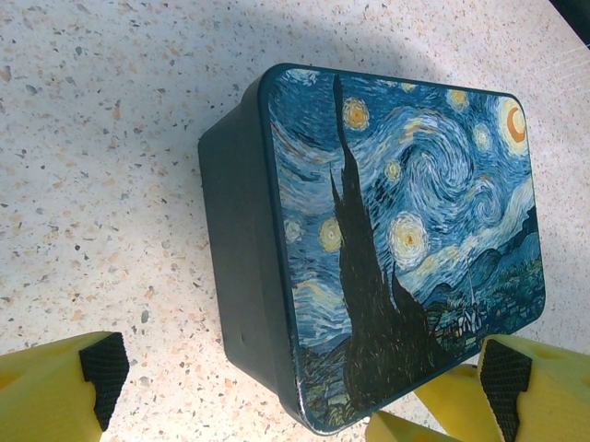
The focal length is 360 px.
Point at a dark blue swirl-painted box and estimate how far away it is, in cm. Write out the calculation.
Position in the image: (370, 198)
Edge pixels: (353, 73), (394, 399)
Span in pixels = √((394 - 353)² + (399 - 73)²) = 329 px
Real span ≈ 12.7 cm
Distance from the camera = focal length · real span / span in pixels = 360 · 12.7 / 329 = 13.9 cm
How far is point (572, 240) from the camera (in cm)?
40.1
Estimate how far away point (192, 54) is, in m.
0.180
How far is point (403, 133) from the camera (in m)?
0.149
